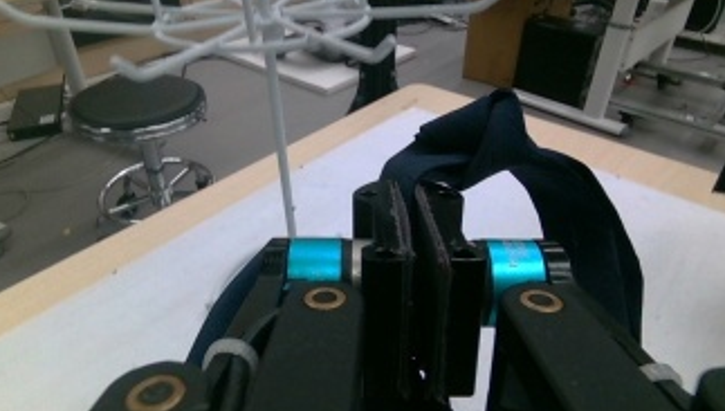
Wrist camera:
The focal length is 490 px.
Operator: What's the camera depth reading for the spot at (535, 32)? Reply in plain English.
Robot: That's 6.9 ft.
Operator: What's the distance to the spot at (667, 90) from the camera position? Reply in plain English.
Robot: Around 7.8 ft.
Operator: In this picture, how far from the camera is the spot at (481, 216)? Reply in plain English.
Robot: Looks like 1.4 ft.
